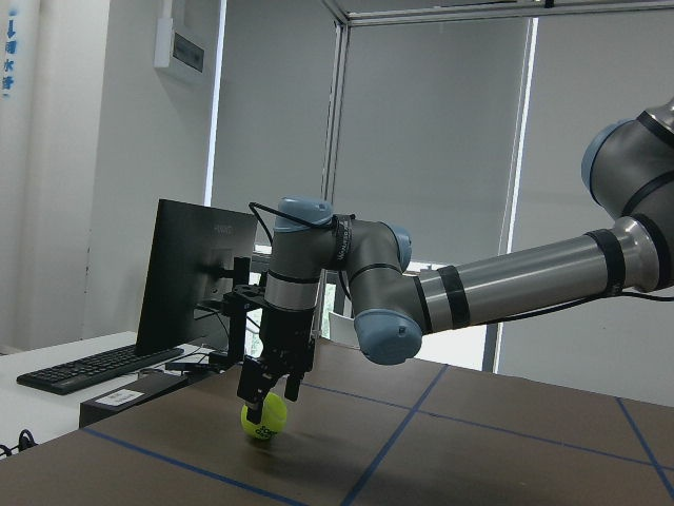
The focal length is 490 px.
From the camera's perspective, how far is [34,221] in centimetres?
223.3

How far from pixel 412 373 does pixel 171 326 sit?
1.843ft

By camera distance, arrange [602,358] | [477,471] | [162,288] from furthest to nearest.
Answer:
[602,358]
[162,288]
[477,471]

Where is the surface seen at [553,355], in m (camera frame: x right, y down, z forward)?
(0.992, 0.462, 2.242)

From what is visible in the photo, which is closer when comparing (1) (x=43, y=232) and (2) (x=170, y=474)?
(2) (x=170, y=474)

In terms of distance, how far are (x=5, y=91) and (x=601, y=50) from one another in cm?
265.7

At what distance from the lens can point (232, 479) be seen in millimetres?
612

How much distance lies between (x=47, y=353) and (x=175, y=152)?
154.0 centimetres

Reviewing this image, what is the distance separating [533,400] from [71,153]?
82.68 inches

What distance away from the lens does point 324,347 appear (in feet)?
4.334

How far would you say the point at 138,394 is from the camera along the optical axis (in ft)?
3.077

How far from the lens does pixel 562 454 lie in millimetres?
792

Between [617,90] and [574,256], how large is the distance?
2.019 metres

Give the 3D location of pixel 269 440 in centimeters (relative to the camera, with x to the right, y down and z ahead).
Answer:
(-10.2, 27.6, 73.0)

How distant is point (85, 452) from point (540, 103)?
7.506 feet

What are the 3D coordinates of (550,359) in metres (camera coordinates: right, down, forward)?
(0.980, 0.482, 2.247)

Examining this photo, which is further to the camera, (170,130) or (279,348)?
(170,130)

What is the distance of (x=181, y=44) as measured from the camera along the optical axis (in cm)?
255.0

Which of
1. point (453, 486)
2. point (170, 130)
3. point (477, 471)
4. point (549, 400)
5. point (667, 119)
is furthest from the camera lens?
point (170, 130)

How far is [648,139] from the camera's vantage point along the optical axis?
0.582 metres

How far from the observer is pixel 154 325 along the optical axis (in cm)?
99.4

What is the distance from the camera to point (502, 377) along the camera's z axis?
1.216m

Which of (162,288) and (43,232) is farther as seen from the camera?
(43,232)
